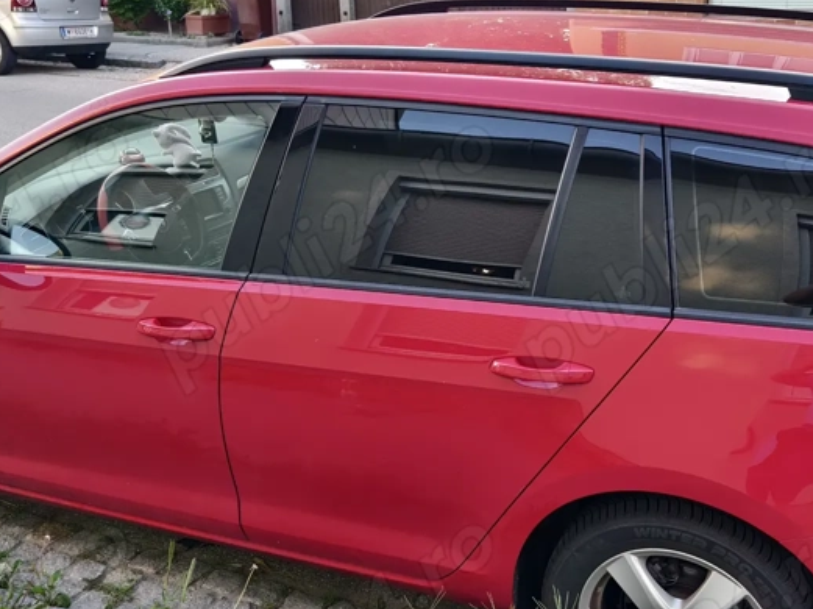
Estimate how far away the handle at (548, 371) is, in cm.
207.3
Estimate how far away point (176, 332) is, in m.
2.41
